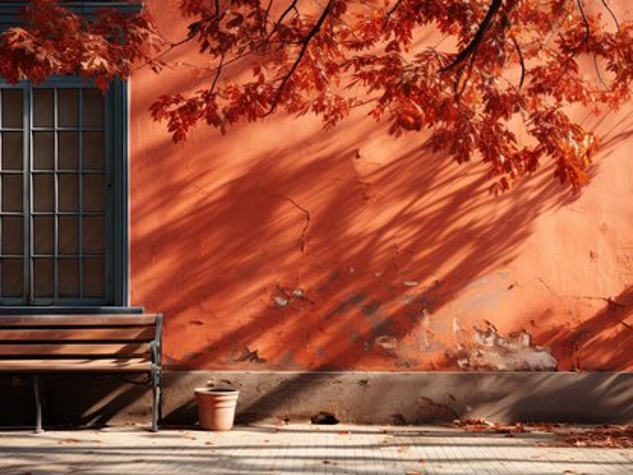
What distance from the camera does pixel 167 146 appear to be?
11.1m

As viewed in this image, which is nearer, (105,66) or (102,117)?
(105,66)

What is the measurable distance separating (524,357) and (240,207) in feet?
9.71

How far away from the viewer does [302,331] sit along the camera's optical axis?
36.3 ft

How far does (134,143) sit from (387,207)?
94.7 inches

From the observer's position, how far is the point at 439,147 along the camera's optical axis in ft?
29.3

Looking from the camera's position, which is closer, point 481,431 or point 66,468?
point 66,468

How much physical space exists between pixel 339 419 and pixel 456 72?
3708 mm

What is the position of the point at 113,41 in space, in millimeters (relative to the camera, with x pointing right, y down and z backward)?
(-1748, -1683, -10377)

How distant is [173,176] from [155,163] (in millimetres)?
208

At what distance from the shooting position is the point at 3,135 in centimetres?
1126

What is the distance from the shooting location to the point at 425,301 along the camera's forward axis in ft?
36.2

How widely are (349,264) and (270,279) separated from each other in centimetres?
74

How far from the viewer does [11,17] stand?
1098 cm

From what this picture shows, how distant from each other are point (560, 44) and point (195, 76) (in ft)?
11.0

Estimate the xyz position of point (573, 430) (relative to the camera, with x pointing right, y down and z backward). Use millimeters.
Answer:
(2278, 1712, -10632)

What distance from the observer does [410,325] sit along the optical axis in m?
11.0

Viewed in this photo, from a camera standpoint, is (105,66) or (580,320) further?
(580,320)

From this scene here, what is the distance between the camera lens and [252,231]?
11.1 metres

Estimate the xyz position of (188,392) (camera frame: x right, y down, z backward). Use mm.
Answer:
(-1160, 1409, -10974)

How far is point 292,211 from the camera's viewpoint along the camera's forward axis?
11086 mm
